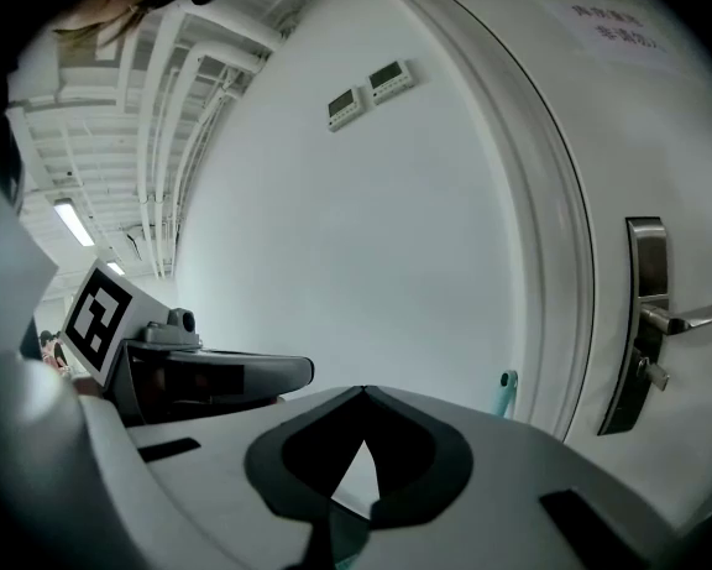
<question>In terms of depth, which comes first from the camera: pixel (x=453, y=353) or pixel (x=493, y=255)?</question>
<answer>pixel (x=493, y=255)</answer>
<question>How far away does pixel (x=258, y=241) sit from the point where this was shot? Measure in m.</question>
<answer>0.55 metres</answer>
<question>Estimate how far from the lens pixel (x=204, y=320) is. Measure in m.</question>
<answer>1.30 metres</answer>
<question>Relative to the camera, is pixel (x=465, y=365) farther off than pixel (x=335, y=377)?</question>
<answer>no</answer>
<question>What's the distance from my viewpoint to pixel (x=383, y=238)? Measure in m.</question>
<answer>0.30 metres</answer>
